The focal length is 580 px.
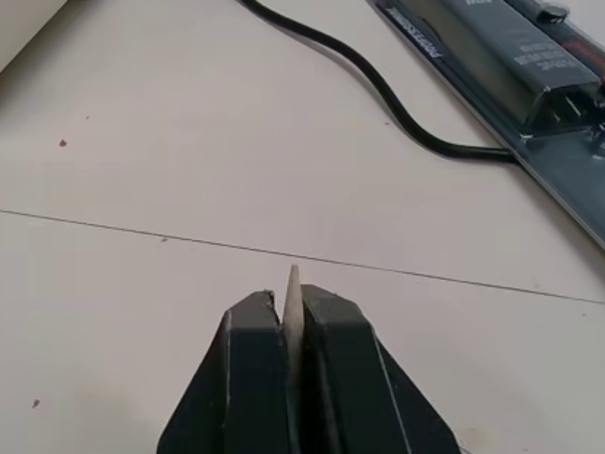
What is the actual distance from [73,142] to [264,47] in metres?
0.131

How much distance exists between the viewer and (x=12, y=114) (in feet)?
0.923

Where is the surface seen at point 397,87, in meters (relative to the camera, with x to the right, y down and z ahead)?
(0.052, -0.078, 0.336)

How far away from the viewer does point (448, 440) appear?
64 mm

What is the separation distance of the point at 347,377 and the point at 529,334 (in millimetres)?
168

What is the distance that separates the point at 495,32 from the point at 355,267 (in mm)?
178

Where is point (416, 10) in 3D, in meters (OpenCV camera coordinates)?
(0.071, -0.135, 0.381)

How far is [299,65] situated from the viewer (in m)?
0.340

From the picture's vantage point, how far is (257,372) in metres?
0.067

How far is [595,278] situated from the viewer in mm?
241

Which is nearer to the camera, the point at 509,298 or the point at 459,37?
the point at 509,298

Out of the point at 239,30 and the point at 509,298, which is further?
the point at 239,30

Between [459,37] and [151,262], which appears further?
[459,37]

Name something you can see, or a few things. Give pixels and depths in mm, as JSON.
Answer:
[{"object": "wooden skewer", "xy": [292, 286], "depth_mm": 93}]

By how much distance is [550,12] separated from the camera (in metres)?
0.366

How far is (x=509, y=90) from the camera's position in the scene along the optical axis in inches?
12.23

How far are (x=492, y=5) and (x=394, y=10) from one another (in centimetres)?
6.5

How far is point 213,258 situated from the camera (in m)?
0.228
